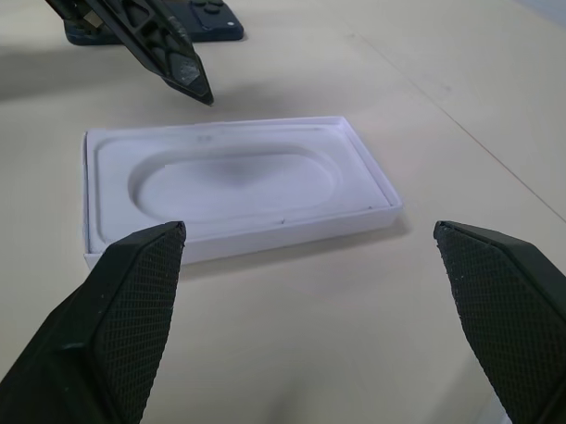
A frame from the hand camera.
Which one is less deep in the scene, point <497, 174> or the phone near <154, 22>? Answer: The phone near <154, 22>.
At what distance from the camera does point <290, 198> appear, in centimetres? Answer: Approximately 22.0 centimetres.
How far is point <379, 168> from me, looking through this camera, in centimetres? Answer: Approximately 23.7 centimetres.
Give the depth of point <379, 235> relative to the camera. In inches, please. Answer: Approximately 8.4 inches.
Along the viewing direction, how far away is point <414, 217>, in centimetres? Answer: Approximately 22.5 centimetres.
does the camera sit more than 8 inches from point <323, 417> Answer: Nope.
